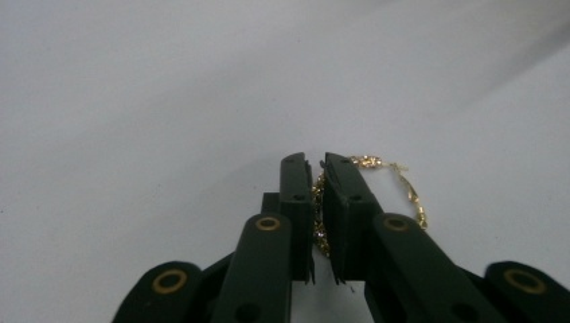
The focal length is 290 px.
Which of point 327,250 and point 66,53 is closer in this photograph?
point 327,250

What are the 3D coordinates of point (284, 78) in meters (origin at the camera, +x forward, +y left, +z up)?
(0.139, 0.000, 0.039)

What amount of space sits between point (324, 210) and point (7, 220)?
0.406 feet

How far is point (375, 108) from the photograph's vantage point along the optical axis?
13.2 centimetres

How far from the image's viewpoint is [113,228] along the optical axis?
0.112 metres

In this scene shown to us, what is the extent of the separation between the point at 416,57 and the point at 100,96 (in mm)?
152

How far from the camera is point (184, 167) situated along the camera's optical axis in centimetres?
12.2

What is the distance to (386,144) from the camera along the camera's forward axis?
0.408ft

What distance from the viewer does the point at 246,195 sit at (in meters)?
0.116

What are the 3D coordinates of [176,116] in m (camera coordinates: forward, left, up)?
(0.131, 0.049, 0.020)

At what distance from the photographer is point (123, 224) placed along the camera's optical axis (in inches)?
4.44

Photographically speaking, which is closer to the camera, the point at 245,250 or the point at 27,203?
the point at 245,250

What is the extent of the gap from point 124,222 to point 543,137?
177 millimetres

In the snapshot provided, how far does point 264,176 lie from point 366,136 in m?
0.047

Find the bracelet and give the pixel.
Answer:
(395,182)

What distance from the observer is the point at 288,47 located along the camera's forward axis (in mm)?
146

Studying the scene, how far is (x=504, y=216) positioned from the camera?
111 mm

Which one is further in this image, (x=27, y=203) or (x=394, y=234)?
(x=27, y=203)
